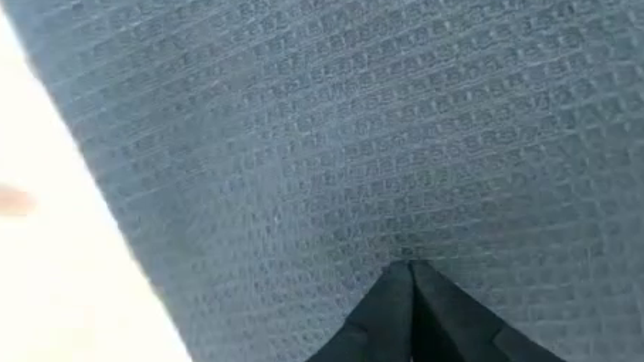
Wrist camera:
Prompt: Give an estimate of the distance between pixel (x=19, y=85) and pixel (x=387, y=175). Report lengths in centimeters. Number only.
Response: 12

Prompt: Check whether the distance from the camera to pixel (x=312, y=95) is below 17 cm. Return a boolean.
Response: True

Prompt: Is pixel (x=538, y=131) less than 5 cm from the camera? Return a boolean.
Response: False

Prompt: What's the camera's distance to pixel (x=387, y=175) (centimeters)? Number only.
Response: 10

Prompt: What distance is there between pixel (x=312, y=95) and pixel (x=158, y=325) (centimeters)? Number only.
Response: 10

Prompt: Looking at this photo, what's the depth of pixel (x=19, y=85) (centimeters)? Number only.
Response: 15

